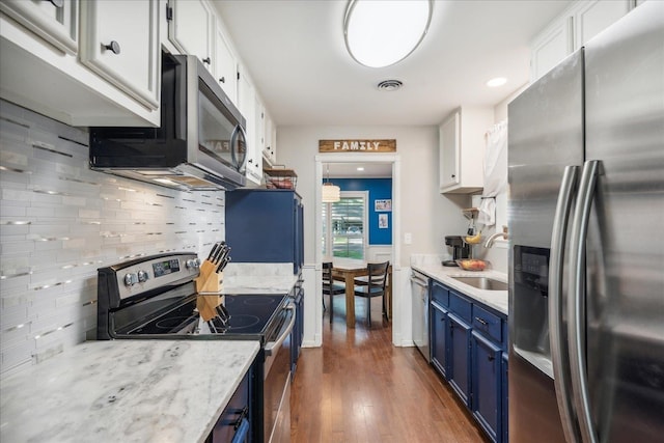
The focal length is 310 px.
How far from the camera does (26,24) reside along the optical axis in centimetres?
52

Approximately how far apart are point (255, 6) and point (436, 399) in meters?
2.80

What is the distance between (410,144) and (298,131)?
126cm

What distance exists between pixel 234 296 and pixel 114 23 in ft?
4.70

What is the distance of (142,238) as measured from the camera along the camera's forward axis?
1455 millimetres

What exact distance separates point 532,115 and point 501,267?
202 centimetres

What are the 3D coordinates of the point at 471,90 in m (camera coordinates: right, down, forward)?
(1.16, -1.09, 2.58)

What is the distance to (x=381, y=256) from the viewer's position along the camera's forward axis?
7020 millimetres

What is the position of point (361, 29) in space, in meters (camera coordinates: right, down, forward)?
(0.16, -1.06, 1.72)

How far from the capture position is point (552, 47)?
5.54ft

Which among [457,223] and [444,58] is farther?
[457,223]

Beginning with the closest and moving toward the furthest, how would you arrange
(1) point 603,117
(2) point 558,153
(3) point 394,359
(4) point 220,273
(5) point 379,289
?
(1) point 603,117
(2) point 558,153
(4) point 220,273
(3) point 394,359
(5) point 379,289

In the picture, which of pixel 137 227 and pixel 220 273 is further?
pixel 220 273

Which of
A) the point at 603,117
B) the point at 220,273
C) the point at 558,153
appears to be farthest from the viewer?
the point at 220,273

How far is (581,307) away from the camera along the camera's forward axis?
75 cm

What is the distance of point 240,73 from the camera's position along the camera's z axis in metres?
2.02

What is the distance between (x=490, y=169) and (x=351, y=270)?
2.14m

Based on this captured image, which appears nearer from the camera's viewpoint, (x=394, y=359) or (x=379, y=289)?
(x=394, y=359)

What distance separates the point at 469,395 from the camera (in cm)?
203

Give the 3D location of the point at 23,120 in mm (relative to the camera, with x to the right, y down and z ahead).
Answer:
(-878, -286, 882)

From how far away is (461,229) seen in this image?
3.44 meters

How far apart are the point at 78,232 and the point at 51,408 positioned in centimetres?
58

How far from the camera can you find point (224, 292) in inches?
80.0
